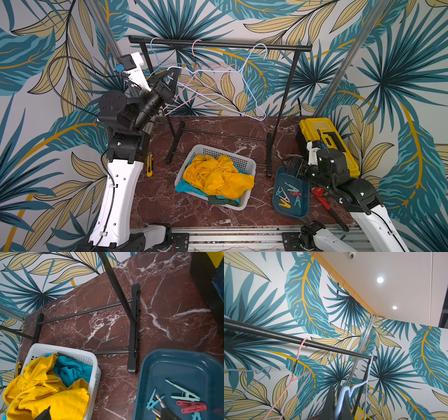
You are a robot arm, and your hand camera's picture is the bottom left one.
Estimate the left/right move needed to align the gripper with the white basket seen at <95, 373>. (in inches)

Approximately 1.2 in left.

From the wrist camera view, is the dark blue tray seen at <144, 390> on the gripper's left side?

no

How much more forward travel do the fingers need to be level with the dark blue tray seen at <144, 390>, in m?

0.174 m along the approach axis.

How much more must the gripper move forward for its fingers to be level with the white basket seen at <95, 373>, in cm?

That'd be 18.6 cm.

